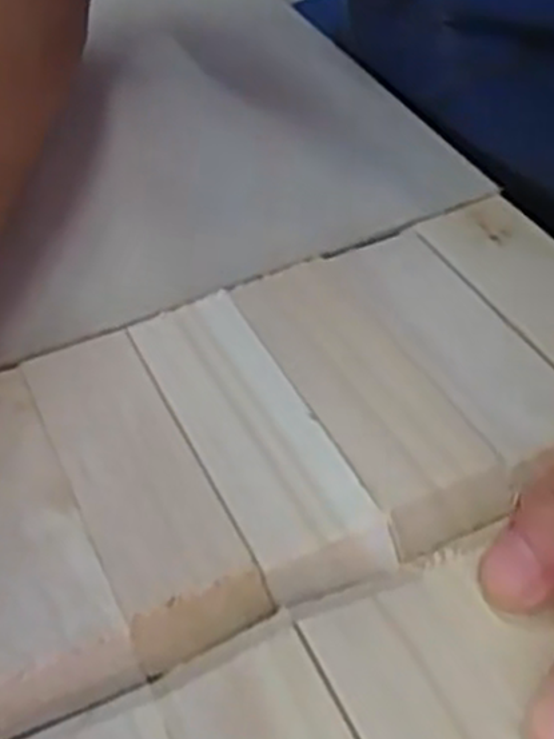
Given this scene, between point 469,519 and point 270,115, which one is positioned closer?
point 469,519

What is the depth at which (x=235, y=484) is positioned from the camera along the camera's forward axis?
23.2 centimetres

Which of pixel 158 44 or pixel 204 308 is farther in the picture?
pixel 158 44

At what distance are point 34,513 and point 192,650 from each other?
1.88 inches

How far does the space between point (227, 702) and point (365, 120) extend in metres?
0.22

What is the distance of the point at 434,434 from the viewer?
24.0 centimetres

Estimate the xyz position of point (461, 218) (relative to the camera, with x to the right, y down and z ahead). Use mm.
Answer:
(54, -45, 299)

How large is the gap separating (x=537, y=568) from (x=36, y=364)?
0.13 m

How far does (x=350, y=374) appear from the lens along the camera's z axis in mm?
256

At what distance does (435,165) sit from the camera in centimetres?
32.9

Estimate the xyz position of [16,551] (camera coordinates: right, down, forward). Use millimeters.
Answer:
(-57, 39, 220)

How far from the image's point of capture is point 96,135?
342 millimetres

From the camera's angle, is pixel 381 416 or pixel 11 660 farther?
pixel 381 416

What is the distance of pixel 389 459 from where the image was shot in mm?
234

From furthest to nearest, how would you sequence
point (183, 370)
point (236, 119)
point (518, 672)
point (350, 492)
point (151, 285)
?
point (236, 119) → point (151, 285) → point (183, 370) → point (350, 492) → point (518, 672)

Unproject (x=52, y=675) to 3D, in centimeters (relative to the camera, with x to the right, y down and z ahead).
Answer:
(-4.4, 6.0, 20.2)

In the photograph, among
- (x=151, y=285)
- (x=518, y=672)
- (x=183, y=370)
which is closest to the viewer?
(x=518, y=672)

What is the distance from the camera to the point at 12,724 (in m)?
0.20

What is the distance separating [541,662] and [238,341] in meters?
0.11

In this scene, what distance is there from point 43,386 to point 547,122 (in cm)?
19.0

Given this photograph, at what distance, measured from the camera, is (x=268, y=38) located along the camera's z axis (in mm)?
389

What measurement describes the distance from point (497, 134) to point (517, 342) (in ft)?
0.37

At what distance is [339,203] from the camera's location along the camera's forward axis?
321 mm
